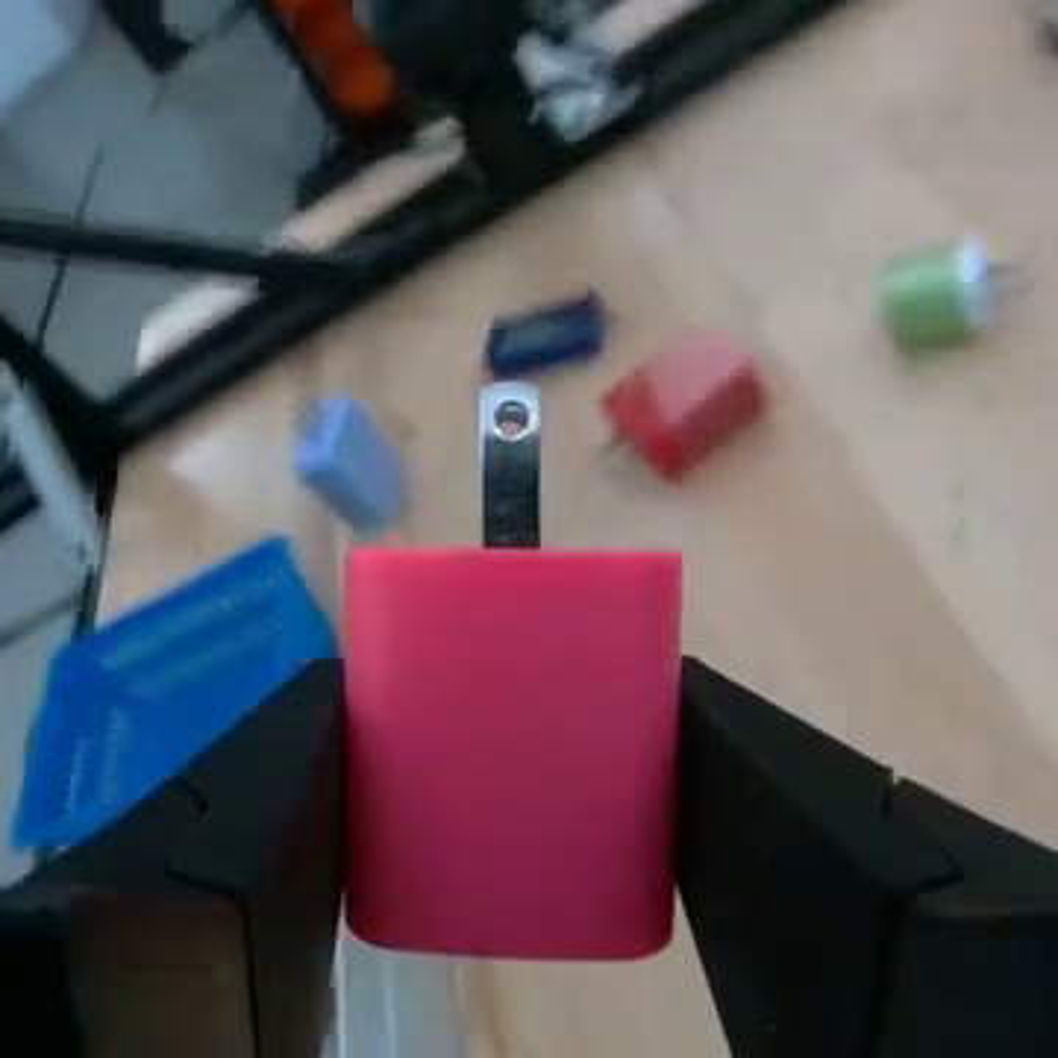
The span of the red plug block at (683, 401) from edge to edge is 60 mm.
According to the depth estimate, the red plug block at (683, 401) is 399 mm from the camera.
